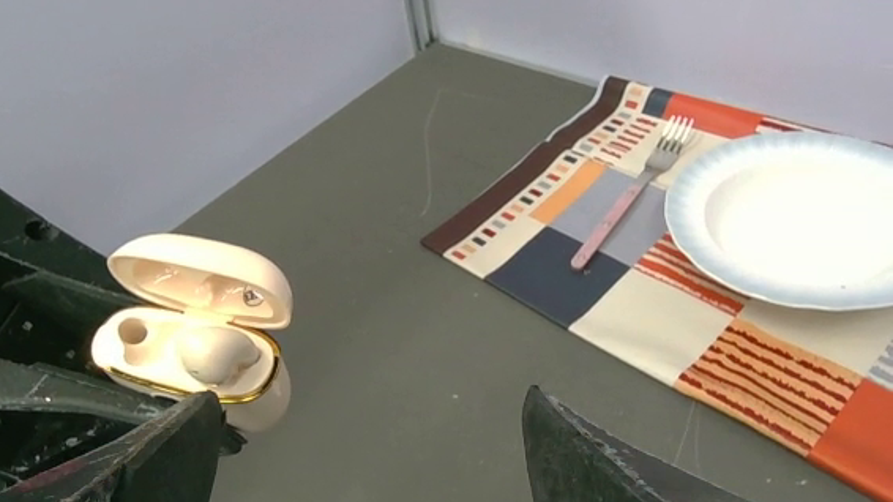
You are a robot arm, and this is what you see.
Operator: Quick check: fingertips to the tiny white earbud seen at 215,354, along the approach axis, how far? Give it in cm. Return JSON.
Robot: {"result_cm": 1.1}
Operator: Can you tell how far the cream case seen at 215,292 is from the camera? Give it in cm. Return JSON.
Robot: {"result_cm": 16.9}
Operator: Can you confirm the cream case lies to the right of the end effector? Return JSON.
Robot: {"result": false}
